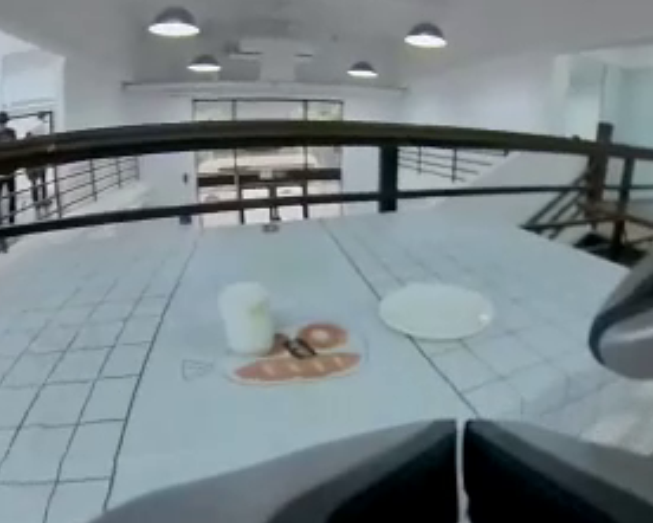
Depth to pixel (x=280, y=268), please. Answer: 63.9cm
Depth to pixel (x=554, y=377), please. Answer: 29.5cm
Depth to pixel (x=533, y=346), please. Answer: 34.9cm
Depth to pixel (x=431, y=398), please. Answer: 30.3cm
Depth to pixel (x=649, y=313), please. Answer: 9.1cm
Depth to pixel (x=427, y=356), please. Answer: 36.5cm
Is distance camera to pixel (x=438, y=403) smaller than 50cm? Return a boolean. Answer: True
Tell me the distance between pixel (x=438, y=403) and pixel (x=280, y=268). Answer: 40.0cm
